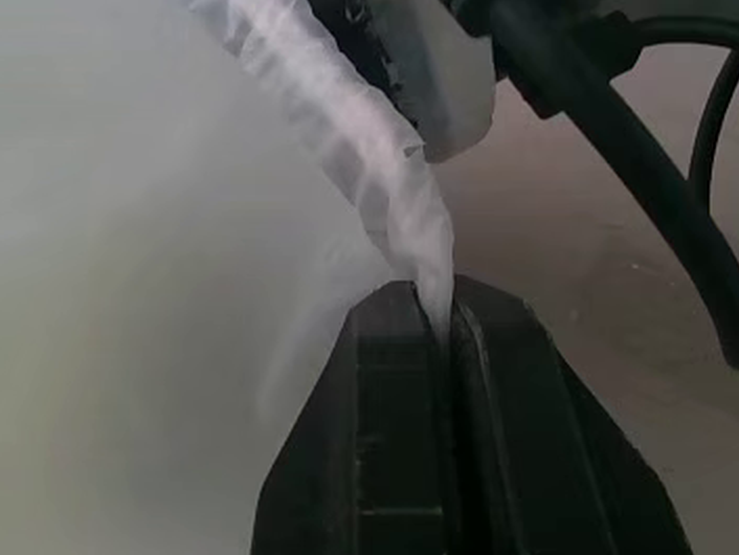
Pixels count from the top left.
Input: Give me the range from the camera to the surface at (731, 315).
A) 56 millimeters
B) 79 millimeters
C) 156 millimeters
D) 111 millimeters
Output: D)
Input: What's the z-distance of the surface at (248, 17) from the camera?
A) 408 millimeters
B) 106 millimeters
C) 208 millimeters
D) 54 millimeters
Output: B)
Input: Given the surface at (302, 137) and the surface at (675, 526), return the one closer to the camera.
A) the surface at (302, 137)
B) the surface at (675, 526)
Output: B)
